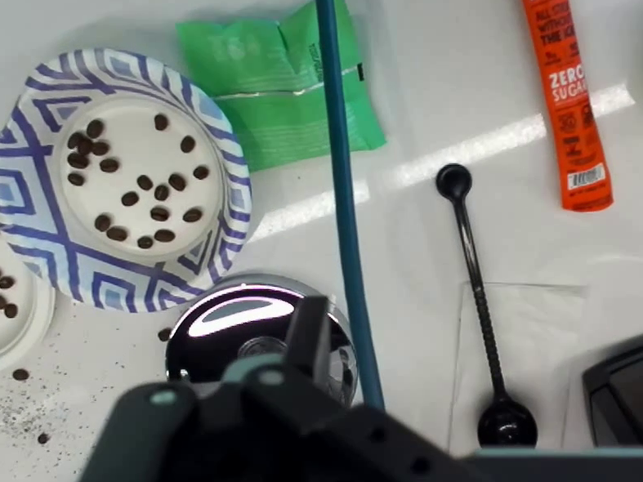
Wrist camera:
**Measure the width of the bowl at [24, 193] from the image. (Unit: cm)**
roughly 14.1 centimetres

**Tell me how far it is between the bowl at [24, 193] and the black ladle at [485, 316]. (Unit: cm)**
Straight line: 28.8 centimetres.

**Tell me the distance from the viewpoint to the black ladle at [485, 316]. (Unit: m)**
Around 0.392 metres.

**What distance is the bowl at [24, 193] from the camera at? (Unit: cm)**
Approximately 34.6 centimetres.

